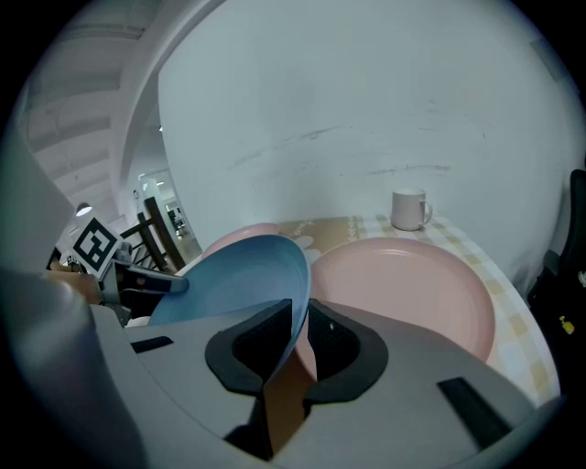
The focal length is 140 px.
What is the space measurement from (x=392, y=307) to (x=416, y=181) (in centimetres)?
39.1

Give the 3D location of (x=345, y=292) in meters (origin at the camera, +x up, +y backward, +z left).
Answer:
(-0.090, -0.191, -0.070)

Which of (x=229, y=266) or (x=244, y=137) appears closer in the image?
(x=229, y=266)

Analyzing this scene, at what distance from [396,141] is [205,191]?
870 millimetres

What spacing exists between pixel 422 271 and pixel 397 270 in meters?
0.04

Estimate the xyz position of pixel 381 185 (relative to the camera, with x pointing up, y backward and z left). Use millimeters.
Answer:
(146, -378, -256)

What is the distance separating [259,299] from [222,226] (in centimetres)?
69.6

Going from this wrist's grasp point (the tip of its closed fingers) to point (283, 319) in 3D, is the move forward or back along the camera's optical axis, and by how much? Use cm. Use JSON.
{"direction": "back", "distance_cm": 1.8}

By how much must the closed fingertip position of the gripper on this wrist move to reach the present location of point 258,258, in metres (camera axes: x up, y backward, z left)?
(0.014, -0.093, 0.052)

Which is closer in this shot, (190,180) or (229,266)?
(229,266)

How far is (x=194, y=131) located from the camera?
0.52 metres

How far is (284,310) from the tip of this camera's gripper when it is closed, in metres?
0.02

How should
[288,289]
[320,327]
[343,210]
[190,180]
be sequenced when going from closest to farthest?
1. [320,327]
2. [288,289]
3. [343,210]
4. [190,180]

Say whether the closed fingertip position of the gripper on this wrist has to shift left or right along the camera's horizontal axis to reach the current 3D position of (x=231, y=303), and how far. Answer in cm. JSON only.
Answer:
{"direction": "left", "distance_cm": 8.5}

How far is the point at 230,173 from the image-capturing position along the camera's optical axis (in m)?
0.56

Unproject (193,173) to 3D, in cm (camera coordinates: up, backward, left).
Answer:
(33.6, -64.2, 59.6)

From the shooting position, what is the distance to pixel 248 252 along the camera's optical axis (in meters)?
0.21

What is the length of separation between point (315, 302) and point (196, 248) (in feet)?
12.85

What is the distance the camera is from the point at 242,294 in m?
0.17

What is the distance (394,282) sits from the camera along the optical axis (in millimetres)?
180

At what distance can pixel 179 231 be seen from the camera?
3.90m

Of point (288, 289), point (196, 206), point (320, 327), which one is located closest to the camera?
point (320, 327)

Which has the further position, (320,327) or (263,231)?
(263,231)

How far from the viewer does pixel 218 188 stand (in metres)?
0.62

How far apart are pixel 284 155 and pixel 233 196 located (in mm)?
319

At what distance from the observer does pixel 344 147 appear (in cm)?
36.9

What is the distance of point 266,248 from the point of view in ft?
0.66
